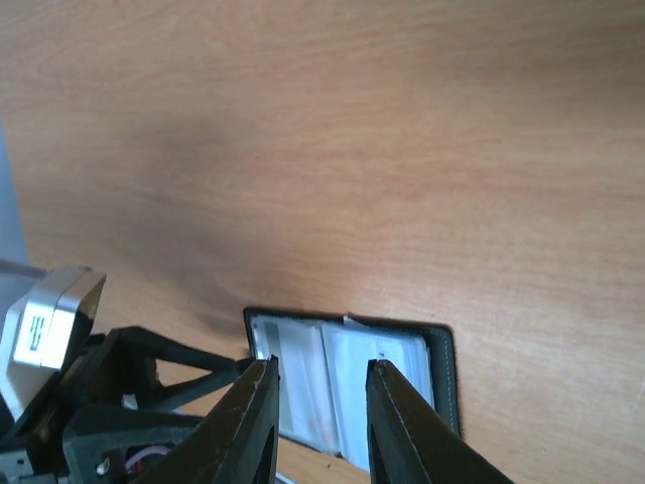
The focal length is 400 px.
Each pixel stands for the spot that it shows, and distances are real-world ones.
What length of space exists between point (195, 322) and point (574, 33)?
0.324 m

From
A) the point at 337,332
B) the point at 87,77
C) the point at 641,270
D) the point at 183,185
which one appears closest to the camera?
the point at 641,270

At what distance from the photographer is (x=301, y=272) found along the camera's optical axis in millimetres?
262

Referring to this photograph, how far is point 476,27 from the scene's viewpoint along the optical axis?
173 mm

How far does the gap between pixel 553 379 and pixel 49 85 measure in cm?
51.0

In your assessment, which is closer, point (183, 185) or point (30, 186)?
point (183, 185)

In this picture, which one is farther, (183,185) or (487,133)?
(183,185)

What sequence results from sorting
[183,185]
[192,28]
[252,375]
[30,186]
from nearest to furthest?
[252,375] < [192,28] < [183,185] < [30,186]

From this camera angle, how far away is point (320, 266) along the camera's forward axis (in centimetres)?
25.1

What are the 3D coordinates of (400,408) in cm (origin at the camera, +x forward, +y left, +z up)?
(6.8, -1.4, -2.9)

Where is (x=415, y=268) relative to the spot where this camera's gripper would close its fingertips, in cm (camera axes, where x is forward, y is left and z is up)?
(11.9, -5.1, 1.8)

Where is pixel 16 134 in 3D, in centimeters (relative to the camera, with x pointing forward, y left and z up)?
(49.1, 38.0, 13.1)

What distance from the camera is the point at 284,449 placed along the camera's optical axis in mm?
311

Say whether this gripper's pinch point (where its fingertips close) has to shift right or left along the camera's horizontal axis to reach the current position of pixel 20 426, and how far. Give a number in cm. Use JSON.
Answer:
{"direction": "left", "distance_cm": 14.5}

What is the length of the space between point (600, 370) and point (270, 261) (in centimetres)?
19.4

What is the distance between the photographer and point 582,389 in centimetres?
17.8

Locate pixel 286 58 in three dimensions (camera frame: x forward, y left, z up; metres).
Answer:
(0.234, 0.019, 0.107)

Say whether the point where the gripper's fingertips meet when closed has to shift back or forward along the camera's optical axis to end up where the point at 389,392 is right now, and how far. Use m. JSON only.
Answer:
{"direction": "back", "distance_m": 0.022}

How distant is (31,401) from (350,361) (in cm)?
17.2

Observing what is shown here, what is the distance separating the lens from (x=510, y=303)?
0.189 metres

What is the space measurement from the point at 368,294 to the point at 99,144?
0.307 meters

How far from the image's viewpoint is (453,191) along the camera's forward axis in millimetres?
194

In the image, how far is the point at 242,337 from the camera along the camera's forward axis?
313mm

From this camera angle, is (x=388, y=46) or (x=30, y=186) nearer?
(x=388, y=46)

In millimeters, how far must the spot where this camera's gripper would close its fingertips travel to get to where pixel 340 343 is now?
153

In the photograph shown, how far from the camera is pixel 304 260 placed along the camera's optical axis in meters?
0.258

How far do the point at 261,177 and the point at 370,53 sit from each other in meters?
0.105
